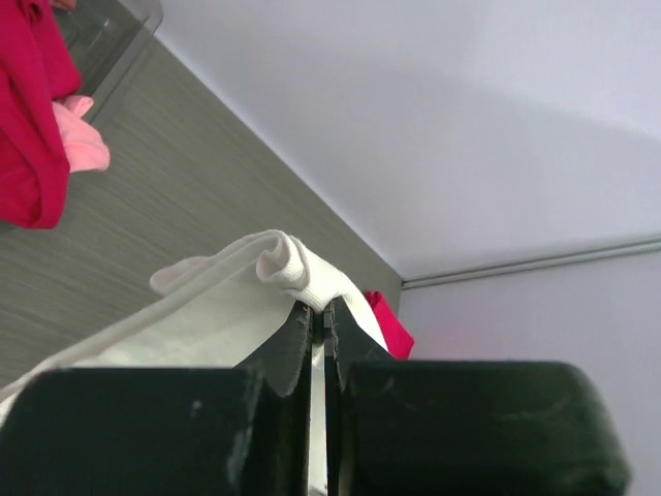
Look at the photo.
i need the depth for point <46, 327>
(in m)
0.46
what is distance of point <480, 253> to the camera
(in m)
1.05
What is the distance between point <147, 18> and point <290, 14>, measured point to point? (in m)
0.22
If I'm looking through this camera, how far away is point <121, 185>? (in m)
0.56
